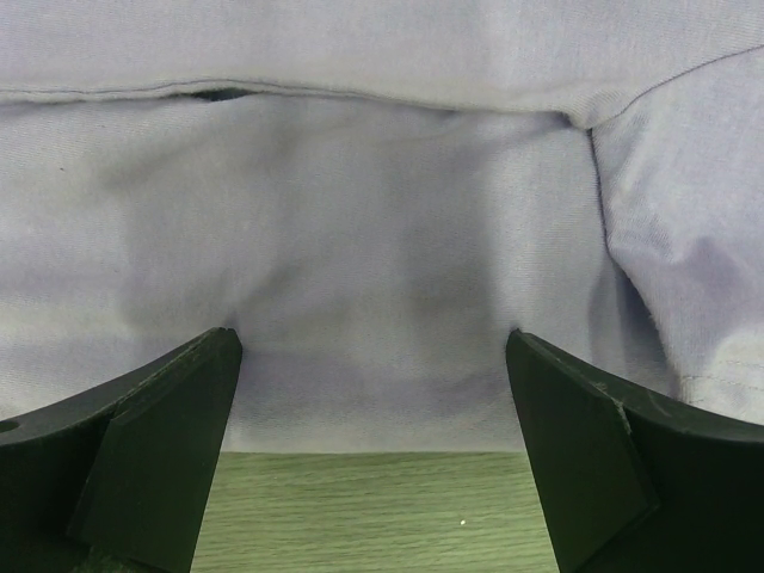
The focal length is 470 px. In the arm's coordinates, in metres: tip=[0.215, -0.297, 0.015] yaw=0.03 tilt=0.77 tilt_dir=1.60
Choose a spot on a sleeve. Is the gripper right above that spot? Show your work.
Sleeve: at (681, 158)
Where the gripper would land: (372, 346)
Gap right in the image ≈ 0.089 m
Gap up in the image ≈ 0.057 m
Image right, in the arm's axes = (cos(yaw), sin(yaw)) = (cos(0.03), sin(0.03)) = (1.000, 0.030)
Image up, in the arm's axes = (-sin(yaw), cos(yaw)) = (-0.030, 1.000)
Move = gap right * image right + gap up * image up = 0.089 * (1.000, 0.030) + 0.057 * (-0.030, 1.000) = (0.087, 0.060) m
Target = tip + move = (0.215, -0.297) + (0.087, 0.060) = (0.302, -0.237) m
Length of the move = sqrt(0.087^2 + 0.060^2) = 0.106 m
Lined up (within 0.02 m)? 0.106 >= 0.02, so no
